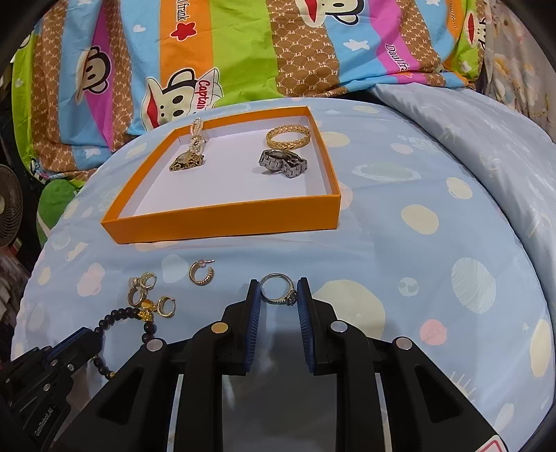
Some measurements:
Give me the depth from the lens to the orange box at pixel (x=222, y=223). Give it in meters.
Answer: 0.144 m
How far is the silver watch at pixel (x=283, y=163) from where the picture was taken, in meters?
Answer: 0.195 m
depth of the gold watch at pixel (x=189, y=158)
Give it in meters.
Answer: 0.232 m
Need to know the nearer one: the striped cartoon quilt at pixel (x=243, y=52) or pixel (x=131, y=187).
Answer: pixel (x=131, y=187)
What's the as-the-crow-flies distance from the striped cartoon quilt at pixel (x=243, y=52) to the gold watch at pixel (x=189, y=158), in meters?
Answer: 0.344 m
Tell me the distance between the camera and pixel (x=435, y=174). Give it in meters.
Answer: 0.183 m
